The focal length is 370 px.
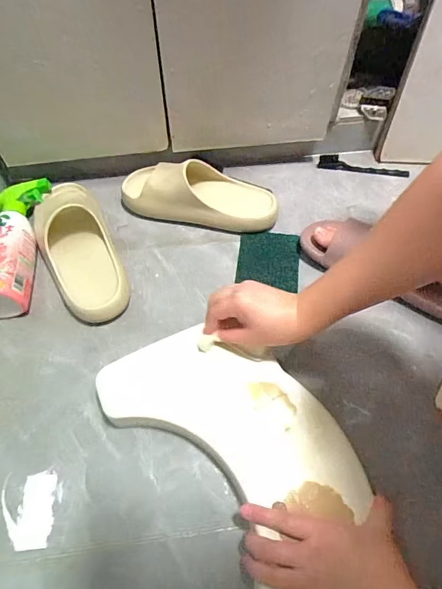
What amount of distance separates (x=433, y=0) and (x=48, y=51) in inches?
22.24

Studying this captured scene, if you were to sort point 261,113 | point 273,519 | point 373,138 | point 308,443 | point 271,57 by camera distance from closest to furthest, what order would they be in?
point 273,519 < point 308,443 < point 271,57 < point 261,113 < point 373,138

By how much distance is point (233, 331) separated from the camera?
0.45 metres

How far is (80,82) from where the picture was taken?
57.0 cm

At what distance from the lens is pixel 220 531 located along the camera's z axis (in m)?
0.41

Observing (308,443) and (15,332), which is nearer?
(308,443)

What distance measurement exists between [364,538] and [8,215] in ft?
2.00

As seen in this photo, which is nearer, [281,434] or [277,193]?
[281,434]

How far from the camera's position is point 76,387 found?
0.49m

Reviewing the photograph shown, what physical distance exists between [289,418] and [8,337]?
0.39 metres

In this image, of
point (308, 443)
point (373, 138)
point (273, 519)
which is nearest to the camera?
point (273, 519)

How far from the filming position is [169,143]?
2.145 ft

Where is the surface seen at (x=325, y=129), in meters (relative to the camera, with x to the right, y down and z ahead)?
(0.189, -0.299, 0.678)

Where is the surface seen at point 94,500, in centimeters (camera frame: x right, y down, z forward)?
(-14.4, 23.4, 42.6)

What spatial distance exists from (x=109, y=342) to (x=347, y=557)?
0.38 m

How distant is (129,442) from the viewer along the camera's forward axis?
18.02 inches

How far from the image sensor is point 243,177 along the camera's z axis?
69.9cm

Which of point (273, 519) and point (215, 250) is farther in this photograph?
point (215, 250)

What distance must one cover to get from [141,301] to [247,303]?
21.0 cm

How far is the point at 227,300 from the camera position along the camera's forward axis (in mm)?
426

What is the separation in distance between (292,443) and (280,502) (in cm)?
6.2

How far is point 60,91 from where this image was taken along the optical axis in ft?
1.88

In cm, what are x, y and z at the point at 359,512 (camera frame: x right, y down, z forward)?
(14.2, 22.3, 38.4)
